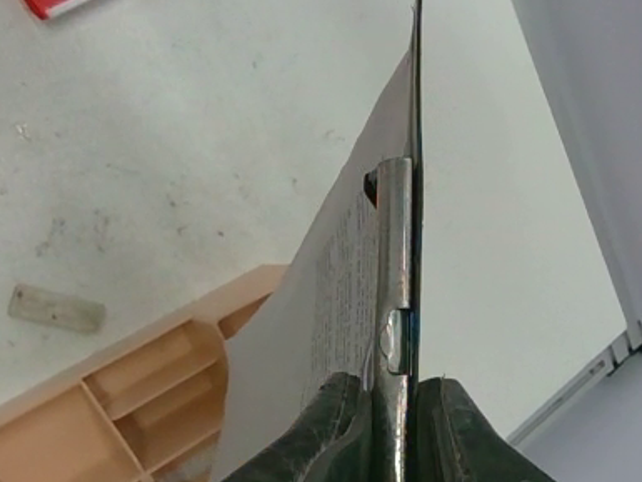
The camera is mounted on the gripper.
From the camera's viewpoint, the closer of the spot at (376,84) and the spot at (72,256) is the spot at (72,256).
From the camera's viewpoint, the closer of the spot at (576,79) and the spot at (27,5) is the spot at (27,5).
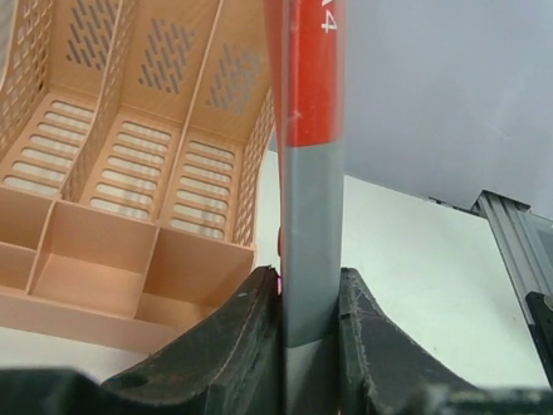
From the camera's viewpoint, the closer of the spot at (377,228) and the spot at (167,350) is the spot at (167,350).
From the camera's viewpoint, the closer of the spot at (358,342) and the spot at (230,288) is the spot at (358,342).
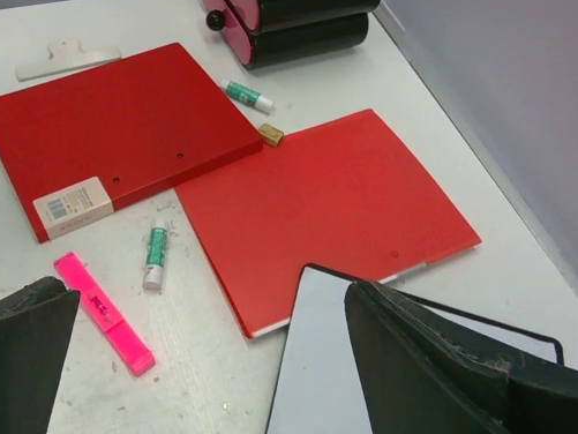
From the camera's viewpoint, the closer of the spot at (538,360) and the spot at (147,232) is the spot at (538,360).
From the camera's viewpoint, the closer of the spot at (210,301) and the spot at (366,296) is the spot at (366,296).
